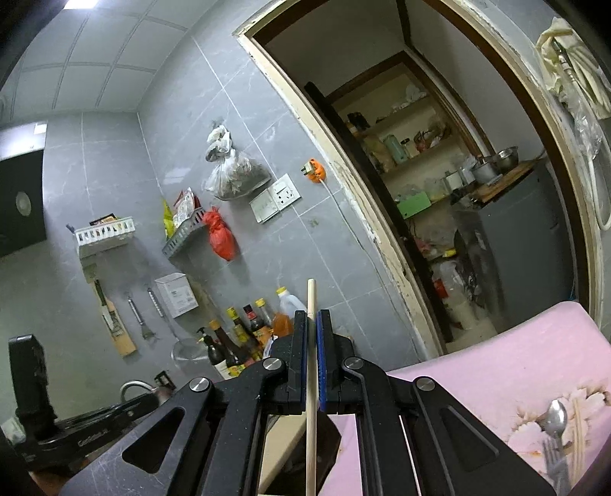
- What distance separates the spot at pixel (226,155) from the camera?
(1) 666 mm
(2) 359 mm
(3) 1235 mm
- (1)
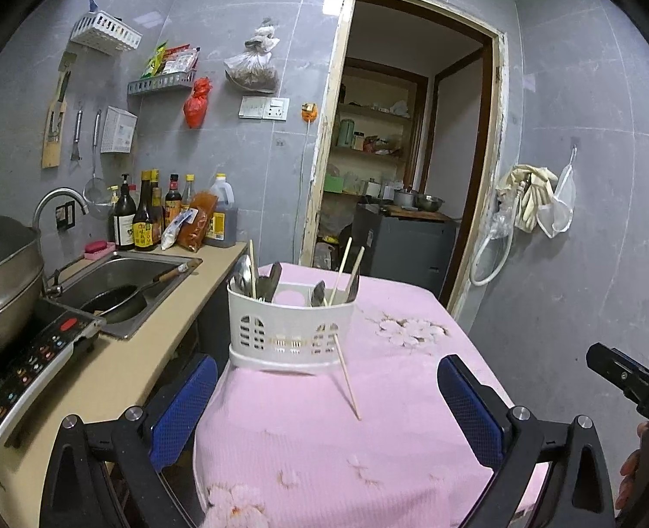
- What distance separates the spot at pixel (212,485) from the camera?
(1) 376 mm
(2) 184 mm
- (2)
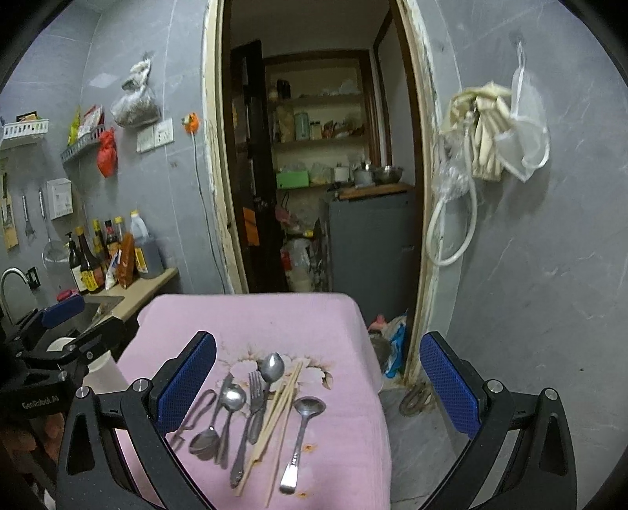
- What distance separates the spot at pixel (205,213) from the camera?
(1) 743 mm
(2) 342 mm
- (1)
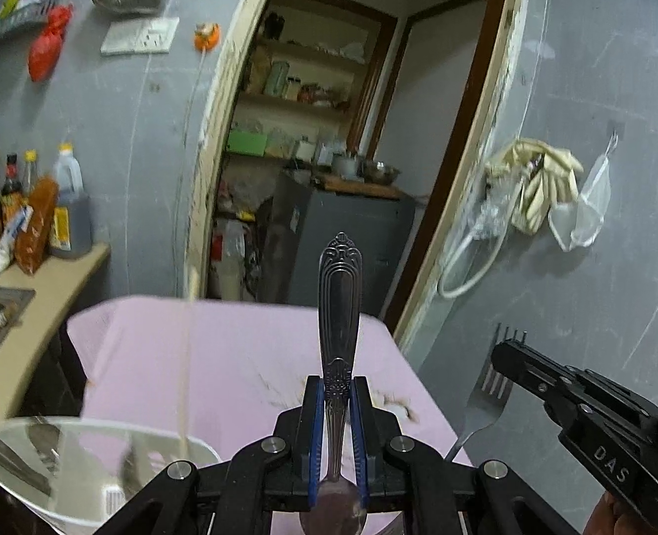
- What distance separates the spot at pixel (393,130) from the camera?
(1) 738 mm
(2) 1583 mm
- (2)
